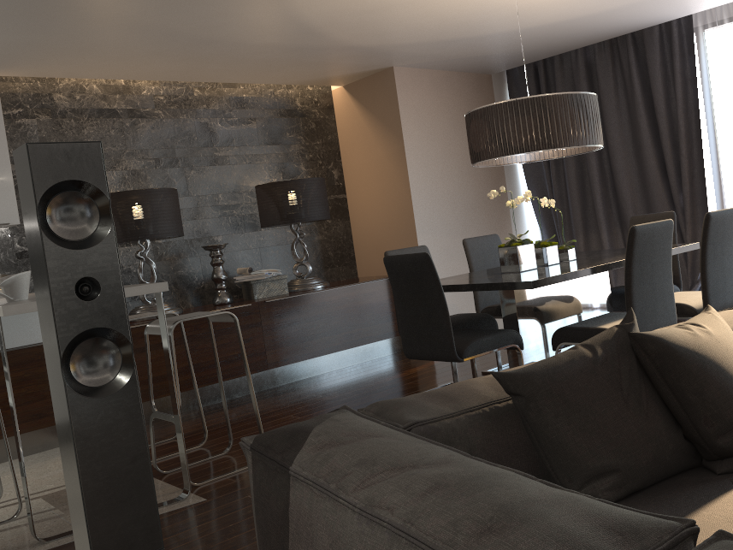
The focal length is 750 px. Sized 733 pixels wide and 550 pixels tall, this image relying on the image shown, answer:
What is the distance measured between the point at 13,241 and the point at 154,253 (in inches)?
38.7

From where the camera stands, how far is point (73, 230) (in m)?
1.09

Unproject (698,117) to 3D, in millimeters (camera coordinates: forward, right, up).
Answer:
(6111, 2836, 1350)

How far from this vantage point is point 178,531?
10.6 feet

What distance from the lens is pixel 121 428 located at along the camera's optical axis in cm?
110

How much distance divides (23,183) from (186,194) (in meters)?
5.46

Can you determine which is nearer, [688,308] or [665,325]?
[665,325]

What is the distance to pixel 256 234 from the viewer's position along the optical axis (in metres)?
6.77

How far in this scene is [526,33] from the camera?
582cm

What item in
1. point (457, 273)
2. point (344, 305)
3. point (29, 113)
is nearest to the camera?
point (29, 113)

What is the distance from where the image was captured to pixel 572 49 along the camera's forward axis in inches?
259

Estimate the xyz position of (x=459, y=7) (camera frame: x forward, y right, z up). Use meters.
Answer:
(4.91, 0.62, 1.78)

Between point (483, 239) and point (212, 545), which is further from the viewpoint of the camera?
point (483, 239)

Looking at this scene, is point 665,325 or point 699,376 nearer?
point 699,376

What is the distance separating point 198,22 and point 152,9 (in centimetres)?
37

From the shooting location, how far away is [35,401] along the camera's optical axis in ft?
16.6

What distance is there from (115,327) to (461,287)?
9.79 feet

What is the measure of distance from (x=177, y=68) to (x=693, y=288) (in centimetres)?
457

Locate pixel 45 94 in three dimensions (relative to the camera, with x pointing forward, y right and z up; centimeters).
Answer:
(584, -232, 133)

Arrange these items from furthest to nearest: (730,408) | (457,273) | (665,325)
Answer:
(457,273) > (665,325) > (730,408)

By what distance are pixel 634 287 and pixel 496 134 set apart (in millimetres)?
1233

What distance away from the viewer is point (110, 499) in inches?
43.0

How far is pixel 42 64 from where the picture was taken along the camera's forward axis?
5.31 metres
